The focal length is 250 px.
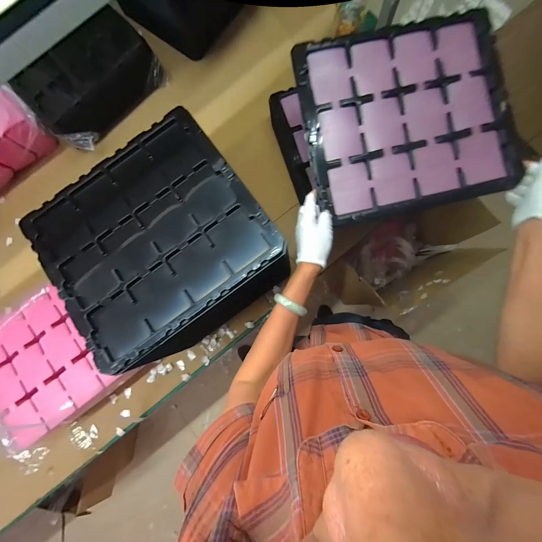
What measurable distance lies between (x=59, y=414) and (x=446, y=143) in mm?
1044

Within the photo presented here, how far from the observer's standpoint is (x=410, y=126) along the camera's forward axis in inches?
18.42

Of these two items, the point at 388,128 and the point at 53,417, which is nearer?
the point at 388,128

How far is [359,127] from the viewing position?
0.48 metres

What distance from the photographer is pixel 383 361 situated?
26.4 cm

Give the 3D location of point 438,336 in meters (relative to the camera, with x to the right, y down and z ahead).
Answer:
(1.030, 0.405, 1.469)

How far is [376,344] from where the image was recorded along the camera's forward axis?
294mm

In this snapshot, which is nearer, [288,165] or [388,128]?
[388,128]

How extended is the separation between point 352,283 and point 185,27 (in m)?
0.97

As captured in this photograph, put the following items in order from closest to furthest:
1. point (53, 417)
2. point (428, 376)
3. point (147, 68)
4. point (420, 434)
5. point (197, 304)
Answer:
point (420, 434) < point (428, 376) < point (197, 304) < point (53, 417) < point (147, 68)

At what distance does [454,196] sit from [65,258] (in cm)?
73.8

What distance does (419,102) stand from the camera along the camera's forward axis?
470mm

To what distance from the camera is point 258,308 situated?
2.239 ft

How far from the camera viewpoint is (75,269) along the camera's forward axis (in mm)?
455

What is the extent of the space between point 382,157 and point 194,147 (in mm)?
354

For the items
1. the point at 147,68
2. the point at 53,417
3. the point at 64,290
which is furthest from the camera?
the point at 147,68

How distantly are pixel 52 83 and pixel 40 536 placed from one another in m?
2.74

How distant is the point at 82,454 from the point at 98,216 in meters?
0.74

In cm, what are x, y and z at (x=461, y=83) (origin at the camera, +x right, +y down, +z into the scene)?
(35.9, -35.1, 46.3)

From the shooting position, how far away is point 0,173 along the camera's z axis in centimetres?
81.4

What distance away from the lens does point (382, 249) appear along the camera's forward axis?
3.288 ft

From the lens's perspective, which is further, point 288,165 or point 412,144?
point 288,165

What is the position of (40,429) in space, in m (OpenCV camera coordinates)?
(-0.563, 0.388, 0.605)
